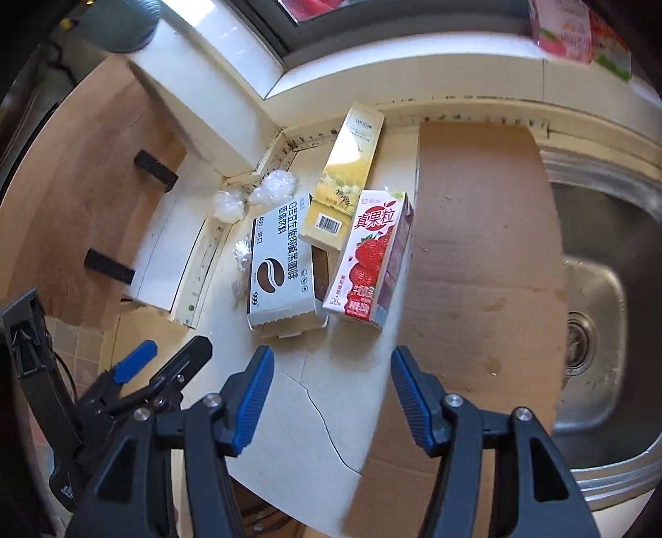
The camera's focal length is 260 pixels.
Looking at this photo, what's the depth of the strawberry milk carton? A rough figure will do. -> Approximately 0.23 m.
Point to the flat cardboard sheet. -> <475, 248>
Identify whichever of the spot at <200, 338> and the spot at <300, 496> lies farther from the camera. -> The spot at <300, 496>.
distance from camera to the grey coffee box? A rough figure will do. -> Approximately 0.27 m.
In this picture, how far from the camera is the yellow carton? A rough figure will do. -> Approximately 0.26 m.
